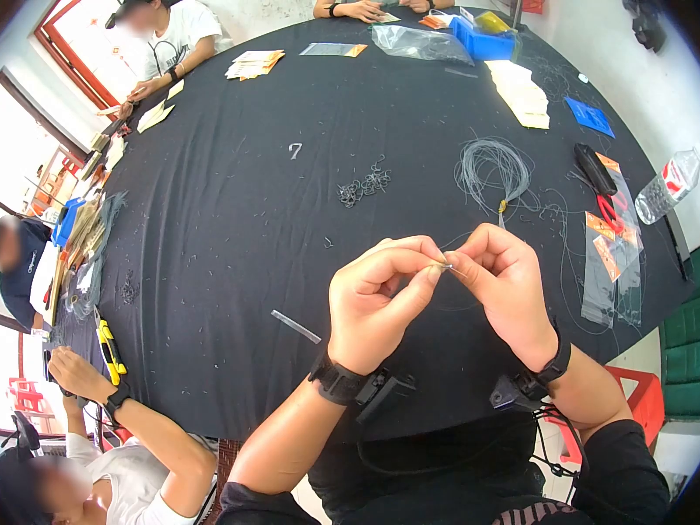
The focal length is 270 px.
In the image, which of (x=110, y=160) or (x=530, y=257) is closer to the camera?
(x=530, y=257)

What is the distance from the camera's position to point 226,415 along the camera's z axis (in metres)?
0.292

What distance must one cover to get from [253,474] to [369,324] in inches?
8.51

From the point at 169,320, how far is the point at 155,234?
0.186m

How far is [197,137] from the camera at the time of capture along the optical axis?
496mm

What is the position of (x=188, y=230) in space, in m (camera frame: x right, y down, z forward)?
(-0.282, -0.057, 0.404)

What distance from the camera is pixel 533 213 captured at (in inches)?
12.59

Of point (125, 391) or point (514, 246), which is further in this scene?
point (125, 391)

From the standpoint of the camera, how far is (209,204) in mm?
412

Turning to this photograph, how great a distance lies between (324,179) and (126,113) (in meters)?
0.960

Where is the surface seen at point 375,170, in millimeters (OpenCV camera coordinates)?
(39, -136, 379)

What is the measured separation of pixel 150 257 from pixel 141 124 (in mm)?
582

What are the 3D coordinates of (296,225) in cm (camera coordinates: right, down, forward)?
(-7.5, -5.1, 36.7)

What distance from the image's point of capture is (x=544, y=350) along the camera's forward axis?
185 millimetres

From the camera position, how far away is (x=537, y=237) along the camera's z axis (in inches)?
12.02

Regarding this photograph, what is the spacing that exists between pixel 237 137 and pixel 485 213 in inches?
18.55

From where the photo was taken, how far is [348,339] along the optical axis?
0.208 meters

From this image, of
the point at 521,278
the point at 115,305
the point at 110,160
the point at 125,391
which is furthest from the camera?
the point at 110,160

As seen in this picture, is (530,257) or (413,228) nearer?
(530,257)

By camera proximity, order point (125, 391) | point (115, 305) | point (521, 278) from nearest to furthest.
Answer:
point (521, 278), point (125, 391), point (115, 305)

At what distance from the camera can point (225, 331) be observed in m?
0.331

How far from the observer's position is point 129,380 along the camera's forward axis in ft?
1.079

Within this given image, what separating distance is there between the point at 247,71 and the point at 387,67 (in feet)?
1.273
